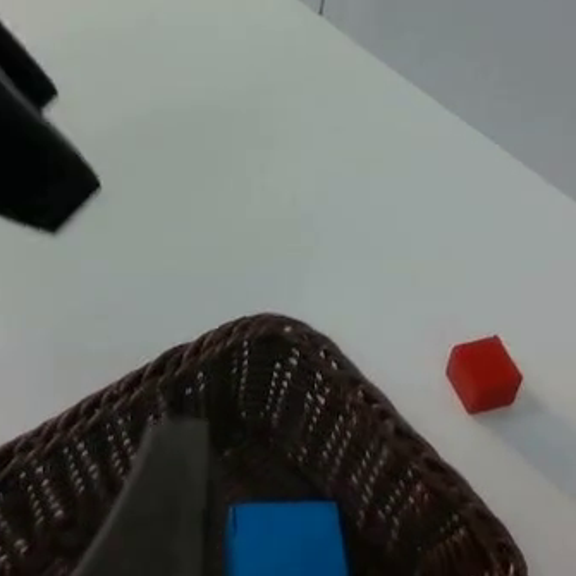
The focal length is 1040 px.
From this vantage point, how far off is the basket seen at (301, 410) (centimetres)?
55.2
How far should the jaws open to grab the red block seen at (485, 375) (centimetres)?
3.9
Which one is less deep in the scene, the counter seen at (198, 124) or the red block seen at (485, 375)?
red block
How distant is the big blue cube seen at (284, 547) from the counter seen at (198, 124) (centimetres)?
35.1
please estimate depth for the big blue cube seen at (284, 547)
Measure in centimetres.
46.7
